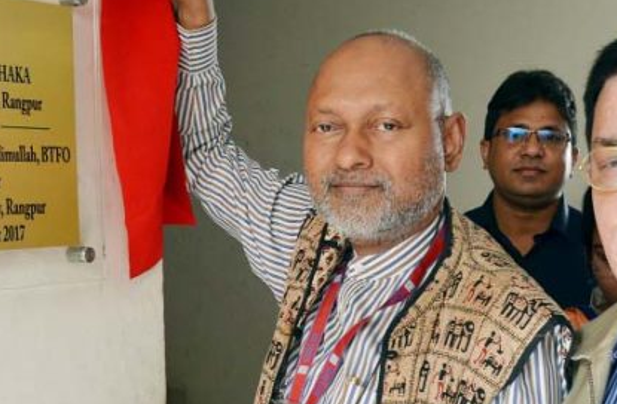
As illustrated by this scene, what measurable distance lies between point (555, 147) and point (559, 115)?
88mm

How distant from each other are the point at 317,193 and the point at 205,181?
323 millimetres

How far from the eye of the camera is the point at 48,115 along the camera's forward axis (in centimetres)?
153

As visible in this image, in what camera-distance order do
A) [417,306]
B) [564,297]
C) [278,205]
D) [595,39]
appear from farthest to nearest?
[595,39]
[564,297]
[278,205]
[417,306]

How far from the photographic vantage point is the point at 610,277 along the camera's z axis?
91.3 inches

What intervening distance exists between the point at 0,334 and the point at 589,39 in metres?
3.08

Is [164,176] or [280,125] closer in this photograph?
[164,176]

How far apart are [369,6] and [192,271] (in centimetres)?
152

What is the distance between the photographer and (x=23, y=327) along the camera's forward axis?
1.51 metres

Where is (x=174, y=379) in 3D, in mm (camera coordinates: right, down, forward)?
(-662, 878, 4907)

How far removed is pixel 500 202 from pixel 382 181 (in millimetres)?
1085

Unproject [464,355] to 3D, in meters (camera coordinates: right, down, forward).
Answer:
(0.22, 0.22, 1.43)

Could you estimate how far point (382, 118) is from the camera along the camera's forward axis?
1.66 meters

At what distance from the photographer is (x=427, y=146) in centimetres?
167

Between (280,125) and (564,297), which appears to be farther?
(280,125)

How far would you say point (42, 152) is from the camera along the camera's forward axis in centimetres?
151

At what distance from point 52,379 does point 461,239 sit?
2.25 feet

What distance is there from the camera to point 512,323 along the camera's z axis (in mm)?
1430

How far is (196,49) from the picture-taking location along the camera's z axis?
5.87 ft

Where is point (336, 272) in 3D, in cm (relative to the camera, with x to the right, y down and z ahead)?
(5, 12, 174)

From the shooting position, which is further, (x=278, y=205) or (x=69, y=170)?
(x=278, y=205)

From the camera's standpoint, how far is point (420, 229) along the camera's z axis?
1.66 m

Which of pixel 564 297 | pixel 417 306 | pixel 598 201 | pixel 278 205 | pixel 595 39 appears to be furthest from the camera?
pixel 595 39
